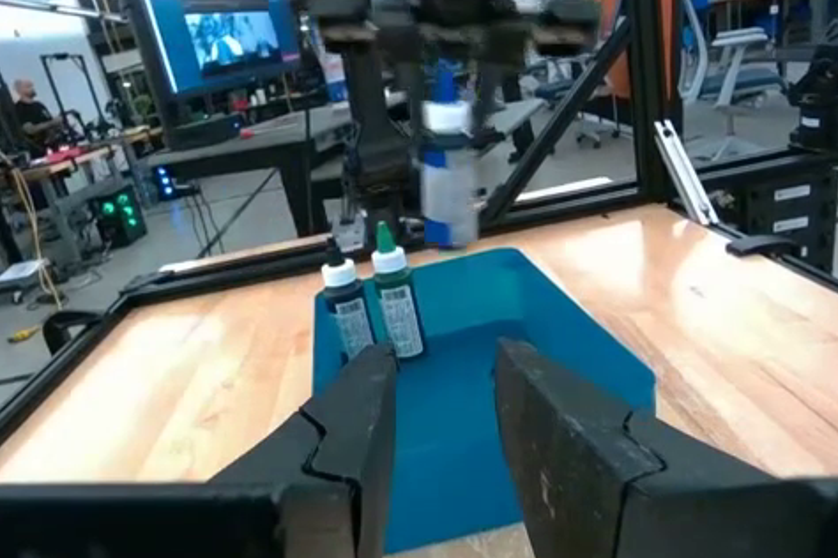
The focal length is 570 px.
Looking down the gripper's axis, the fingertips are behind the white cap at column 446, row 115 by 0.274 meters.
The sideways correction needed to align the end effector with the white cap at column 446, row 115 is 0.026 meters to the right.
